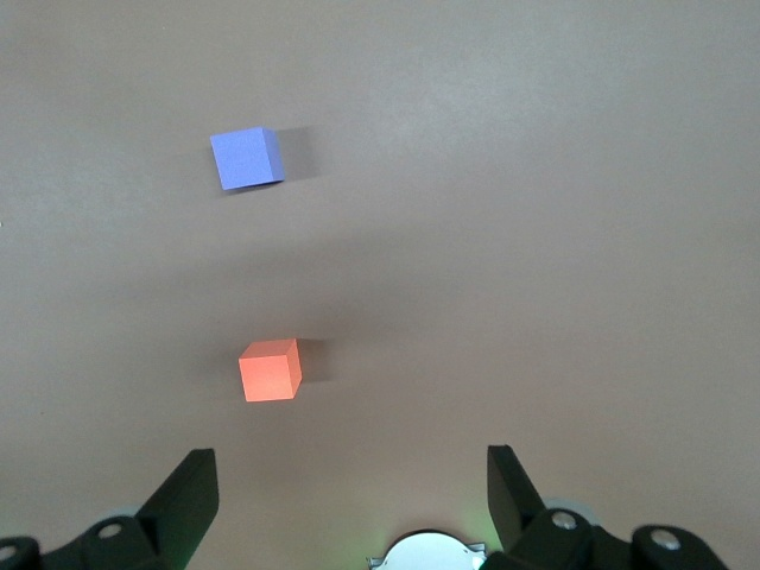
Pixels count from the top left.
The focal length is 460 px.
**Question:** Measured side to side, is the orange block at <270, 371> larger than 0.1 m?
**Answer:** no

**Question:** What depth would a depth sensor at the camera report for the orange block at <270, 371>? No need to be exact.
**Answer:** about 0.58 m

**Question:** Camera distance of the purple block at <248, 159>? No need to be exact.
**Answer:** about 0.51 m

